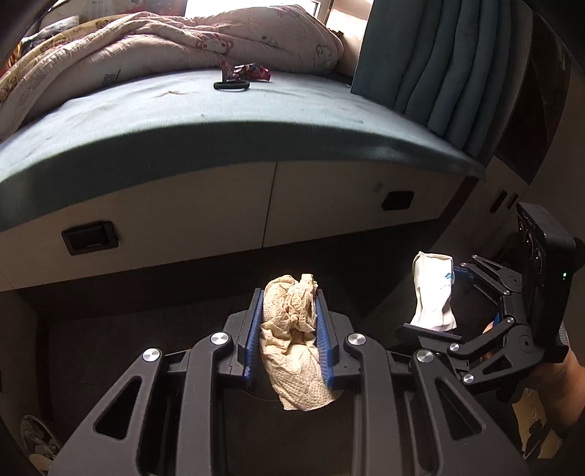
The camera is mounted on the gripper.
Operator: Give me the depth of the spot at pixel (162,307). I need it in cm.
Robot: 76.4 centimetres
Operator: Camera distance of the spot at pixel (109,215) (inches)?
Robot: 6.9 inches
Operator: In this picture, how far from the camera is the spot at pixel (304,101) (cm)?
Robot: 24.5 centimetres
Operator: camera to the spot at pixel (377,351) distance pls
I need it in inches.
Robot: 2.7 inches
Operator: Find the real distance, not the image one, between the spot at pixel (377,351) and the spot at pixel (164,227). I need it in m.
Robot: 0.233 metres
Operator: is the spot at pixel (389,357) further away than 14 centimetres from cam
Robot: no
